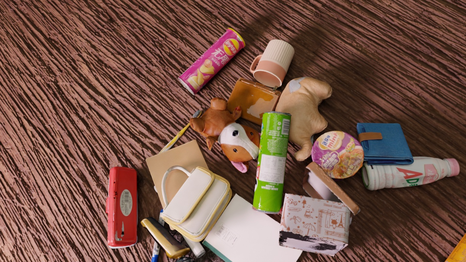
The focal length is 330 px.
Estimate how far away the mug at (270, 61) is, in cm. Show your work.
Edge pixels: (281, 40), (263, 84)
Actual size ~ 13.4 cm
Size in the image = sqrt((281 - 263)**2 + (84 - 40)**2) = 48 px
Distance from the camera = focal length * actual size / size in the image = 330 * 13.4 / 48 = 92.1 cm
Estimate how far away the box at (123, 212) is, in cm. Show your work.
Edge pixels: (121, 166), (121, 247)
Actual size ~ 21.3 cm
Size in the image = 247 - 166 = 81 px
Distance from the camera = focal length * actual size / size in the image = 330 * 21.3 / 81 = 86.8 cm
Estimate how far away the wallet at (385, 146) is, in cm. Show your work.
Edge pixels: (357, 123), (412, 162)
Actual size ~ 15.8 cm
Size in the image = sqrt((412 - 357)**2 + (162 - 123)**2) = 67 px
Distance from the camera = focal length * actual size / size in the image = 330 * 15.8 / 67 = 77.8 cm
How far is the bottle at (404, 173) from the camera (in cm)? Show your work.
Edge pixels: (362, 178), (459, 167)
Actual size ~ 22.3 cm
Size in the image = sqrt((459 - 362)**2 + (178 - 167)**2) = 98 px
Distance from the camera = focal length * actual size / size in the image = 330 * 22.3 / 98 = 75.1 cm
